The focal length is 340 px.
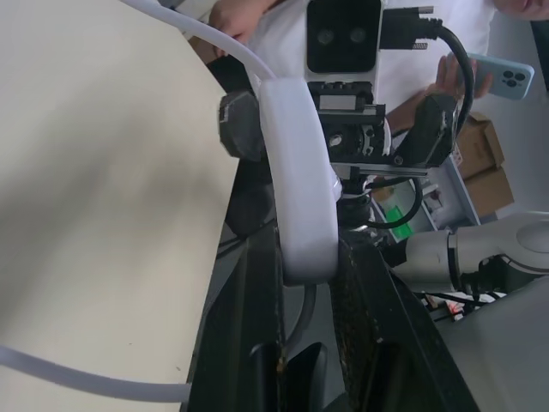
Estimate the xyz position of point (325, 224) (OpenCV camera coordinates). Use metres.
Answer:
(0.012, 0.004, 0.081)

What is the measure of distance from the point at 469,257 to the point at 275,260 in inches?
12.96

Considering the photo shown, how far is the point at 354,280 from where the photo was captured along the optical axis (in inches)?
2.79

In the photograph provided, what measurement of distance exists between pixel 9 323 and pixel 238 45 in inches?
7.84

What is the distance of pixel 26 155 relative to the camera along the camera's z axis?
24.6 cm

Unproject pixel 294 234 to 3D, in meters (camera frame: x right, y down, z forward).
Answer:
(0.005, 0.006, 0.080)

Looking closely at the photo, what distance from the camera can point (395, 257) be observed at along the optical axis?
365 mm

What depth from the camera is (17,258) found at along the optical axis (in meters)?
0.210

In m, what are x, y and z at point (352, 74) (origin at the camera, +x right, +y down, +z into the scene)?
(0.047, -0.080, 0.203)

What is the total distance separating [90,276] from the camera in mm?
255

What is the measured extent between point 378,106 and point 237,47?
99 mm

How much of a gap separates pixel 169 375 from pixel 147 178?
0.195 metres

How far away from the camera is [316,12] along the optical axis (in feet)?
0.609

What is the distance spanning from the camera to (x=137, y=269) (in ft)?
0.979

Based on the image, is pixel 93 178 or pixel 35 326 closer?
pixel 35 326

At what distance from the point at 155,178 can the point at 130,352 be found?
0.186 meters

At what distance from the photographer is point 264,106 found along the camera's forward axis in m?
0.092

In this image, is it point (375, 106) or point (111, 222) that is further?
point (111, 222)

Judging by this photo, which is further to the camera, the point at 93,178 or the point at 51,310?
the point at 93,178

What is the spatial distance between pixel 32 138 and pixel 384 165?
260mm

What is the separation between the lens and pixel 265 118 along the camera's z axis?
3.57 inches
